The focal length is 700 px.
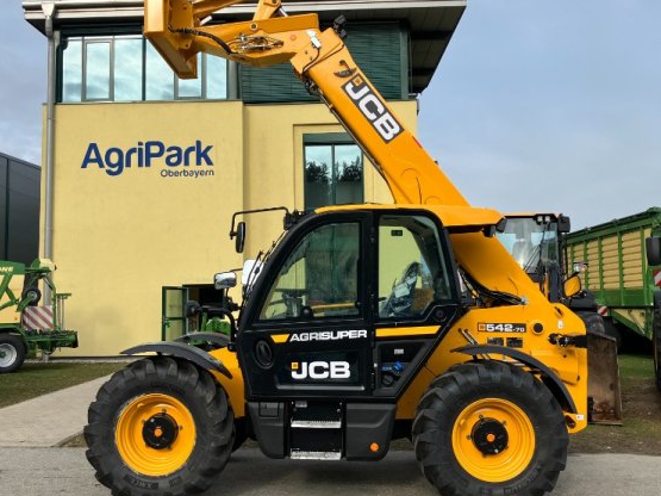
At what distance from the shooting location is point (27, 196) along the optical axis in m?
36.4

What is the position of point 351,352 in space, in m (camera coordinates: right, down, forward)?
(0.16, 0.78, 5.30)

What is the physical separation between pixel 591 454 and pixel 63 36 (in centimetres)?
1707

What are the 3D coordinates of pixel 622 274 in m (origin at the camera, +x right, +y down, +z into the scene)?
(6.88, 0.62, 16.88)

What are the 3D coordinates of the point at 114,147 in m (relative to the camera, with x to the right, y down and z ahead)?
(-5.73, -2.67, 18.49)

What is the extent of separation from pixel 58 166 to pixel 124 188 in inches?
72.7

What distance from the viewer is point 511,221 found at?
38.7 feet

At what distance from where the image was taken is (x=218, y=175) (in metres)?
18.5

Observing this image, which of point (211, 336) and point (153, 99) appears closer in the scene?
point (211, 336)

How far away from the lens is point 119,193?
729 inches

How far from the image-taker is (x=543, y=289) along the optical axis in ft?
35.0

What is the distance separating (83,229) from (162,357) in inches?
555

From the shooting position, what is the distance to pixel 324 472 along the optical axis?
6.25 metres

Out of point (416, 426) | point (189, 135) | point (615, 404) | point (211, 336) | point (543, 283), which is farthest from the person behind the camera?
point (189, 135)

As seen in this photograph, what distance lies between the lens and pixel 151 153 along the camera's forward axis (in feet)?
60.8

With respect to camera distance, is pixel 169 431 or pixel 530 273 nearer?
pixel 169 431

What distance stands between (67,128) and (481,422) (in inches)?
638

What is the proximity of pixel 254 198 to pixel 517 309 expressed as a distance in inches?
538

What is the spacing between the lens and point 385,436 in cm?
522

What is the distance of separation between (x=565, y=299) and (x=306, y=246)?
7308mm

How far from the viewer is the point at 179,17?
6.81 m

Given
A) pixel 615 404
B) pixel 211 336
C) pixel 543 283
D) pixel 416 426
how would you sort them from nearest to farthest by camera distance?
pixel 416 426 → pixel 211 336 → pixel 615 404 → pixel 543 283

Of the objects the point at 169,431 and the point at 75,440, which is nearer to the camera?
the point at 169,431
